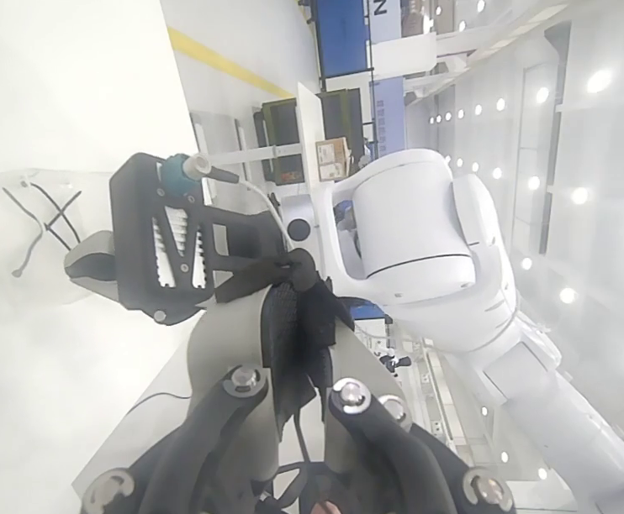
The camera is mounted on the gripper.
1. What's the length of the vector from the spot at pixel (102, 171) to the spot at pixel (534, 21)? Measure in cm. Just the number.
652
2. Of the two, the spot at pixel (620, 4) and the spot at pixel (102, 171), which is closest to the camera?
spot at pixel (102, 171)
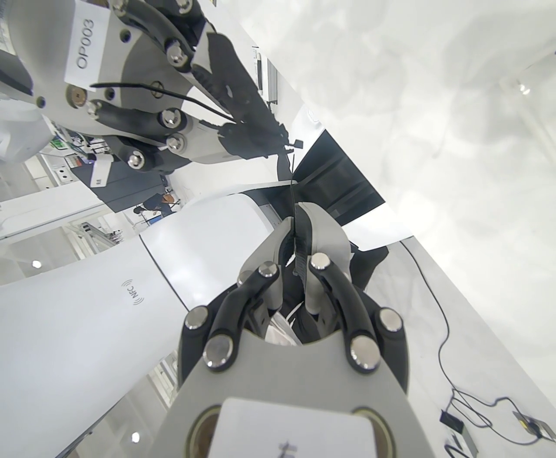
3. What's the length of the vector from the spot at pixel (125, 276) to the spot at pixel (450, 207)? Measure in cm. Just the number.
43
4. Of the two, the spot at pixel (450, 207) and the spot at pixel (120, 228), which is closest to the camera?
spot at pixel (450, 207)
